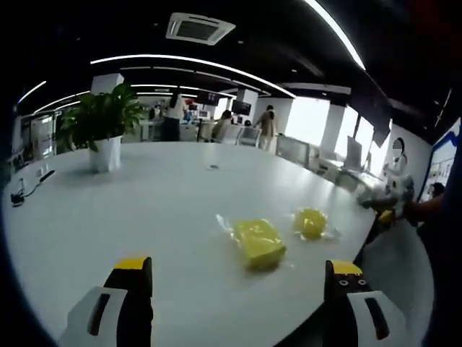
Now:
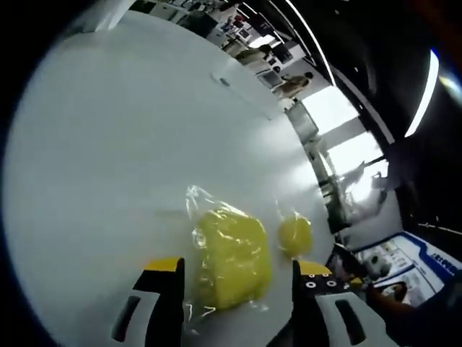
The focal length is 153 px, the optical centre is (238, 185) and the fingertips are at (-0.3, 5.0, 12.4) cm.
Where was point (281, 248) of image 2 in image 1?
[296, 232]
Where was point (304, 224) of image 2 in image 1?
[312, 211]
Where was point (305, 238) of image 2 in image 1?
[317, 219]
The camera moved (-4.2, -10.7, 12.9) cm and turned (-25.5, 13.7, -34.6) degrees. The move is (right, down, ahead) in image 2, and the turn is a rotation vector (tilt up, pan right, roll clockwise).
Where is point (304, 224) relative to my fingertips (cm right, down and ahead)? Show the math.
In image 1: (312, 211)
Lens distortion: small
Without the rotation = (312, 211) rotated by (25.5, -13.7, 34.6) degrees = (266, 170)
Parallax in y = 170 - 224 = -54 px
Pixels from centre = 170 - 185 = -15 px
Depth = (focal length · move down - pixels from centre · move ahead) / parallax = (153 · (-10.7) - (-15) · 12.9) / (-54) = (-1637.1 - (-193.5)) / (-54) = -1443.6 / (-54) = 26.7 cm
Right of the camera ≈ 12.6 cm
Down from the camera ≈ 7.4 cm
Offset = (right, down, depth) - fingertips = (12.6, 7.4, 26.7) - (-0.3, 5.0, 12.4) = (12.9, 2.4, 14.3) cm
If I closed now, would that point be between the fingertips? no
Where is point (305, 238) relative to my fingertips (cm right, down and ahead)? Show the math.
In image 1: (317, 219)
Lens distortion: noticeable, but triangulation still works here
Without the rotation = (317, 219) rotated by (25.5, -13.7, 34.6) degrees = (264, 178)
Parallax in y = 178 - 238 = -60 px
Pixels from centre = 178 - 185 = -7 px
Depth = (focal length · move down - pixels from centre · move ahead) / parallax = (153 · (-10.7) - (-7) · 12.9) / (-60) = (-1637.1 - (-90.3)) / (-60) = -1546.8 / (-60) = 25.8 cm
Right of the camera ≈ 12.8 cm
Down from the camera ≈ 10.0 cm
Offset = (right, down, depth) - fingertips = (12.8, 10.0, 25.8) - (-0.3, 5.0, 12.4) = (13.1, 5.0, 13.4) cm
If I closed now, would that point be between the fingertips? no
